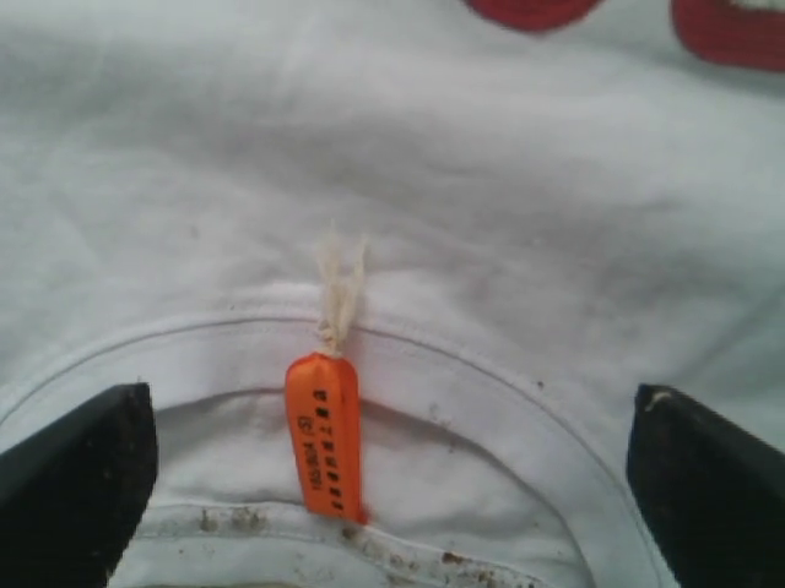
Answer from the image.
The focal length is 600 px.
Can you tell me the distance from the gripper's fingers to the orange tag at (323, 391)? approx. 0.8 in
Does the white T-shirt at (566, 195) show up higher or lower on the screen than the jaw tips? higher
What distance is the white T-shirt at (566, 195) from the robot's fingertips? approx. 2.5 in
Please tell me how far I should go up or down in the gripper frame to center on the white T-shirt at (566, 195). up by 1.5 in
